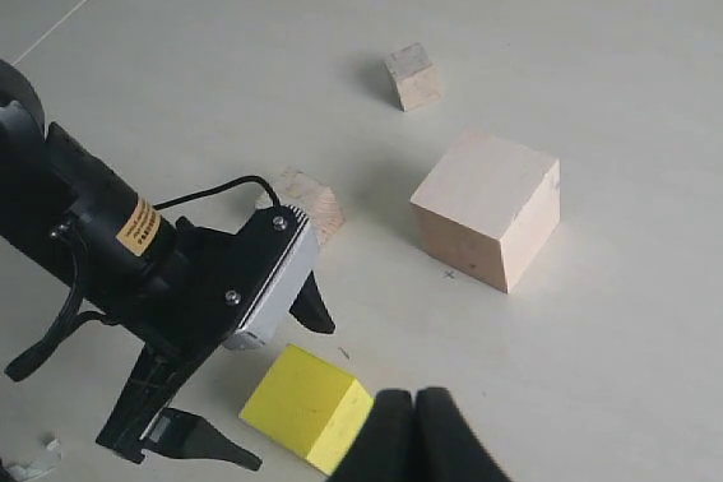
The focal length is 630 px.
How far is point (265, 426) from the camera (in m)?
0.416
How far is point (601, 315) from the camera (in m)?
0.471
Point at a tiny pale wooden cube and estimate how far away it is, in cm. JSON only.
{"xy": [409, 65], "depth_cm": 60.1}
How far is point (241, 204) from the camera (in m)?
0.606
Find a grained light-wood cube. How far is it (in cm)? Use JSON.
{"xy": [489, 202], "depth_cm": 44.7}
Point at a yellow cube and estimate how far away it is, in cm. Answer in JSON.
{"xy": [307, 406], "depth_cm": 41.6}
